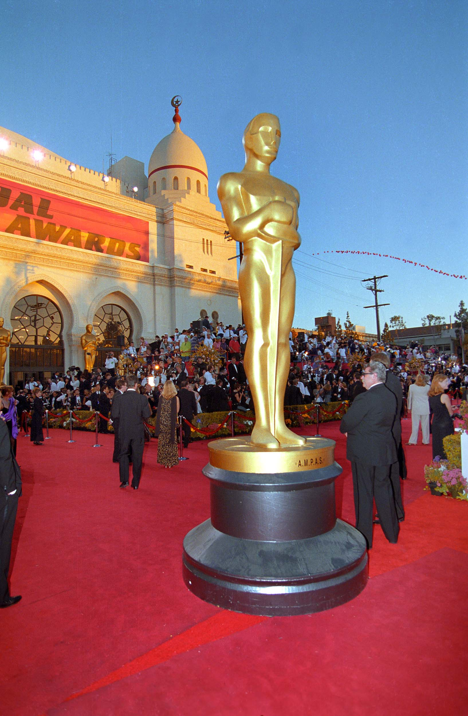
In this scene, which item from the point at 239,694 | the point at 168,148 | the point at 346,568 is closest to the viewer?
the point at 239,694

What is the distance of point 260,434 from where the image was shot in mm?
3914

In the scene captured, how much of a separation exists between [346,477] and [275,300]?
4.87 m

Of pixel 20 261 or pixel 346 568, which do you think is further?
pixel 20 261

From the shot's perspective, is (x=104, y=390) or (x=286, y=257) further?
(x=104, y=390)

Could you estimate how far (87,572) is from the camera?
13.2ft

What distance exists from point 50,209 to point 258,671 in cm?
2938

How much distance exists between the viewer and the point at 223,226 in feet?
119

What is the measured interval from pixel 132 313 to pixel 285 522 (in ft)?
98.0

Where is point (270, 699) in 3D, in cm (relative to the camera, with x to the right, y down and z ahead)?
(19, 180, 234)

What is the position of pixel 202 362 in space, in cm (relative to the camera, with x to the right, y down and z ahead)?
(-124, 17, 1778)

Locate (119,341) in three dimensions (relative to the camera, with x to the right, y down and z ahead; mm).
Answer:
(-6977, -1002, 27062)

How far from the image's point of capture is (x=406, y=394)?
21.7 metres

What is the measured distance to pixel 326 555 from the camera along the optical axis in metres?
3.42

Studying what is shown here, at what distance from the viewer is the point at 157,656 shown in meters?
2.75

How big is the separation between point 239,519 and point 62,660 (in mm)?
1491

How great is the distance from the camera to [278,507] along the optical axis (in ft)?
11.4

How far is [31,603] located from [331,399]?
17.3 metres

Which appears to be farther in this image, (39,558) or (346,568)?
(39,558)

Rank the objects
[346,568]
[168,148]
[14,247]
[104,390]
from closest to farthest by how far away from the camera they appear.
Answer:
[346,568] → [104,390] → [14,247] → [168,148]

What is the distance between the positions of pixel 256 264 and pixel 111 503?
420 cm

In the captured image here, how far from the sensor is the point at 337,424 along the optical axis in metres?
16.5

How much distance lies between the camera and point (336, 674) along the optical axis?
8.21ft
